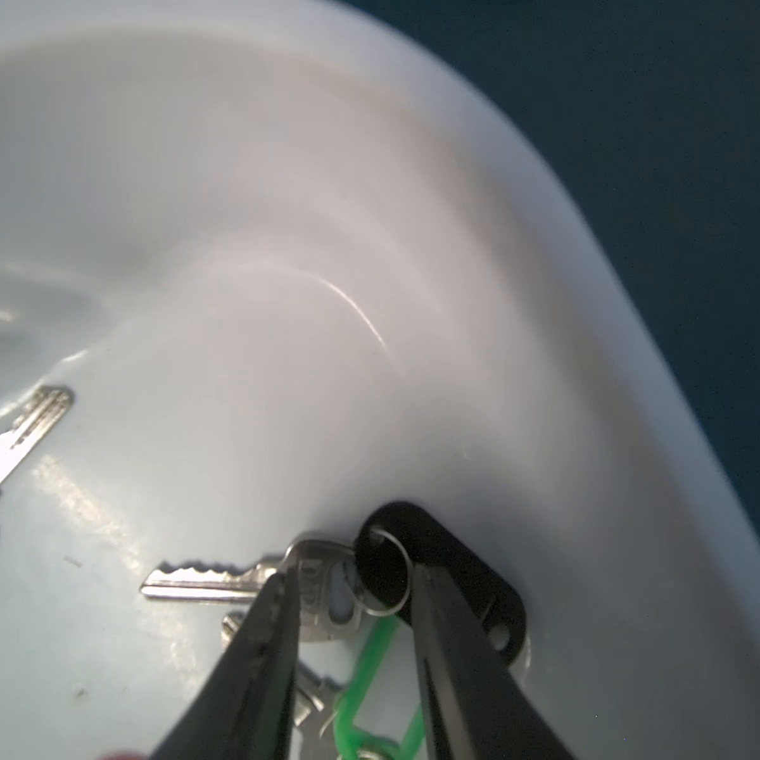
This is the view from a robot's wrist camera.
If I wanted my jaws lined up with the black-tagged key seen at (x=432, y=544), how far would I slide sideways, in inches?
Lining my fingers up with the black-tagged key seen at (x=432, y=544) takes a sideways move of 0.6 inches right.
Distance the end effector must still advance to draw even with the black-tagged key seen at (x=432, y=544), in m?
To be level with the black-tagged key seen at (x=432, y=544), the gripper must still advance 0.008 meters.
